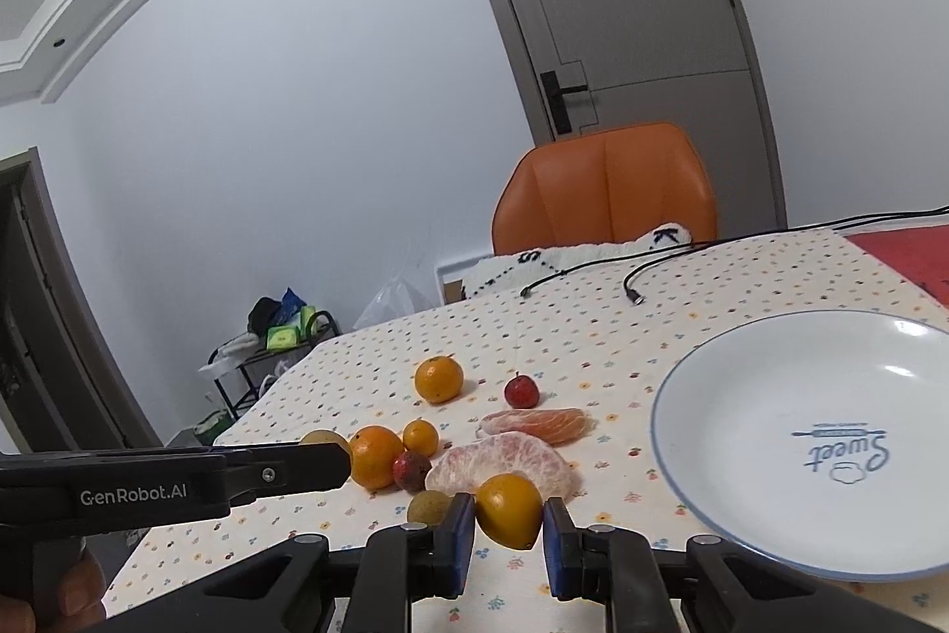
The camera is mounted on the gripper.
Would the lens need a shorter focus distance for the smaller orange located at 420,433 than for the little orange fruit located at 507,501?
no
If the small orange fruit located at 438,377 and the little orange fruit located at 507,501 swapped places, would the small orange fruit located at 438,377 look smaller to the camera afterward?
no
